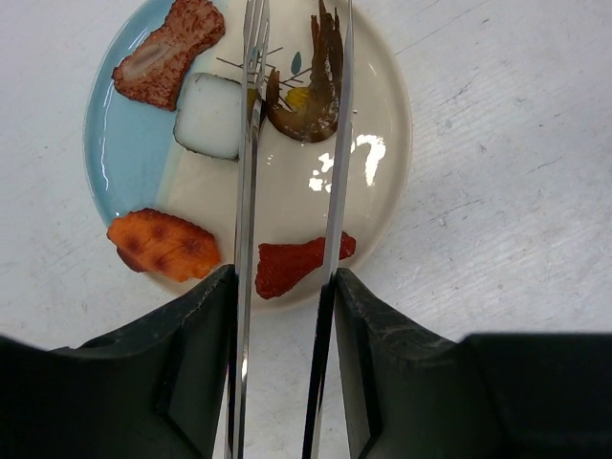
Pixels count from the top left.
<question>Which side, right or left, should the arm veer to deliberately nudge the plate at (139,169)?
1) left 2) right</question>
<answer>1</answer>
<question>To slide the plate at (139,169) to the horizontal centre of the photo, which way should it move, left or right?
1) right 2) left</question>
<answer>1</answer>
